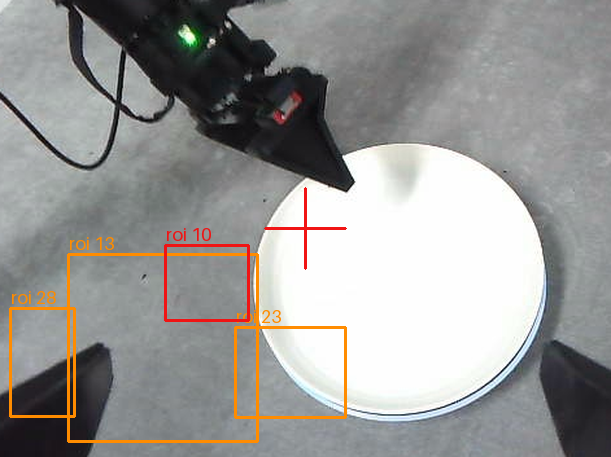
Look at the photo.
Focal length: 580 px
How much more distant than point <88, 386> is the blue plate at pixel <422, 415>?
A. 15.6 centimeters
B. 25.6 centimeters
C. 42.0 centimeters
B. 25.6 centimeters
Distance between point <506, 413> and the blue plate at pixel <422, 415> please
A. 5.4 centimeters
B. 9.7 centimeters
A. 5.4 centimeters
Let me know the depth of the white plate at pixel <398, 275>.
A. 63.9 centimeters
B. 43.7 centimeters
B. 43.7 centimeters
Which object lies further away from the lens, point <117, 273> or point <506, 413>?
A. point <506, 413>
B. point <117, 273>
B. point <117, 273>
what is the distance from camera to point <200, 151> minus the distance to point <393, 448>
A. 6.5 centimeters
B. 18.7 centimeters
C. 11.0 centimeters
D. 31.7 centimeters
B. 18.7 centimeters
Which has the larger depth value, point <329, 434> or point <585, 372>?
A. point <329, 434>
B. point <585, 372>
A. point <329, 434>
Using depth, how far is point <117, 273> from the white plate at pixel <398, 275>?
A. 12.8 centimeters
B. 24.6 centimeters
B. 24.6 centimeters
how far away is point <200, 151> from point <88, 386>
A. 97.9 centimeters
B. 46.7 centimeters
B. 46.7 centimeters
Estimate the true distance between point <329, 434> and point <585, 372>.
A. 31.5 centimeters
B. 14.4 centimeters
A. 31.5 centimeters
